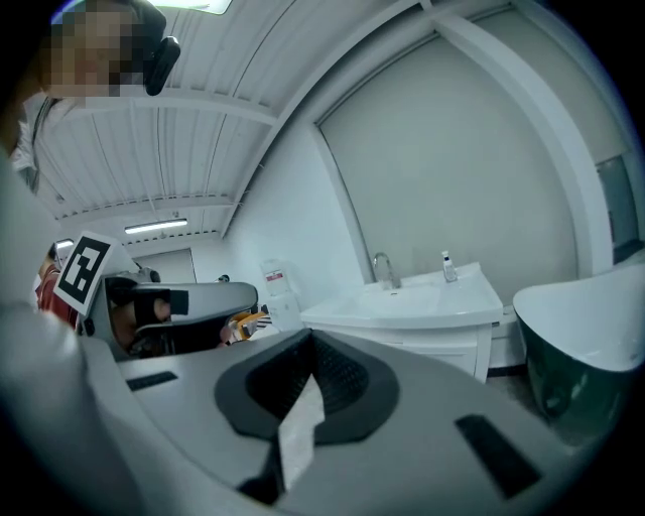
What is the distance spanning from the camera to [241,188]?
2.19m

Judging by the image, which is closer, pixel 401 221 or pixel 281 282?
pixel 401 221

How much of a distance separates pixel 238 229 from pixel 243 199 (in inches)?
28.44

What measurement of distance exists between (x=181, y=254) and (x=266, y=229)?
3059 mm

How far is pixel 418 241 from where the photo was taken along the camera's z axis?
0.92 metres

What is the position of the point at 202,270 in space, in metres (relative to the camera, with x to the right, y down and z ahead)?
(-3.024, 0.327, 3.379)

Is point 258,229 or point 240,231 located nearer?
point 258,229

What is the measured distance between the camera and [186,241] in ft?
10.66

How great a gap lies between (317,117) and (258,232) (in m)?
1.75

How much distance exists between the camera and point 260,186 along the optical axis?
2.02 meters

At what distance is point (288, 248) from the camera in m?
1.75

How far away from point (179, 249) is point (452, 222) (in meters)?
5.01

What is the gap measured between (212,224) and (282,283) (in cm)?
294.5

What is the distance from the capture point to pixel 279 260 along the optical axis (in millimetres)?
1875

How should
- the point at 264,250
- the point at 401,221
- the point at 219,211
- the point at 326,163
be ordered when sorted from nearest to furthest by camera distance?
the point at 401,221 < the point at 326,163 < the point at 264,250 < the point at 219,211

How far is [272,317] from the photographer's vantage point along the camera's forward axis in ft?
5.67

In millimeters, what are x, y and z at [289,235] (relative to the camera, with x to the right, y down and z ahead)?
(-328, -258, 1694)

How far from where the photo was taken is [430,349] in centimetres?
43.4

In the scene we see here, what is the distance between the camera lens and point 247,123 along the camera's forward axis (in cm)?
127.3

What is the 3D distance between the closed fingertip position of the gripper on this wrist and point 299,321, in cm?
175.1

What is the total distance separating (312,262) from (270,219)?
0.93m

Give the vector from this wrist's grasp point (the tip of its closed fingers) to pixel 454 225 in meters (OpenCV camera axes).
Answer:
(0.840, -0.255, 0.636)

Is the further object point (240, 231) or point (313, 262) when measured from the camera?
point (240, 231)

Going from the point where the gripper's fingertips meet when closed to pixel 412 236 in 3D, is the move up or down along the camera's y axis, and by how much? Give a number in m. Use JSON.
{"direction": "up", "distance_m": 0.202}

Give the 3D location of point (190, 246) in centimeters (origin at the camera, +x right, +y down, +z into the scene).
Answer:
(-335.4, -30.6, 330.4)

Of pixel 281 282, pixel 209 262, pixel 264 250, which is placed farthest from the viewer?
pixel 209 262

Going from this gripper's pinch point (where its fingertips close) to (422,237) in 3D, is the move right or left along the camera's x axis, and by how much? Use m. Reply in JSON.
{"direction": "right", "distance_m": 0.703}
